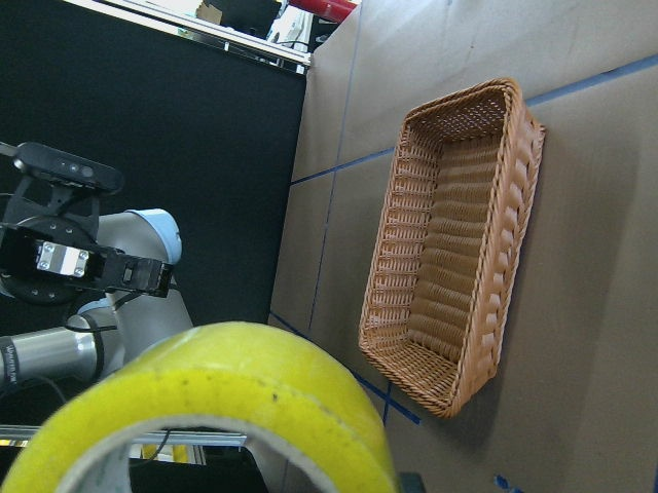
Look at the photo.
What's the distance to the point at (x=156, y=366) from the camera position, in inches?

4.3 inches.

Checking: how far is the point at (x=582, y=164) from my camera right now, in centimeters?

44.2 centimeters.

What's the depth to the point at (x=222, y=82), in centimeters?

141.8 centimeters.

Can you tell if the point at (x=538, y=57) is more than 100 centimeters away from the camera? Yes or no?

No.

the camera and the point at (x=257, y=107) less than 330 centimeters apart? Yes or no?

Yes.

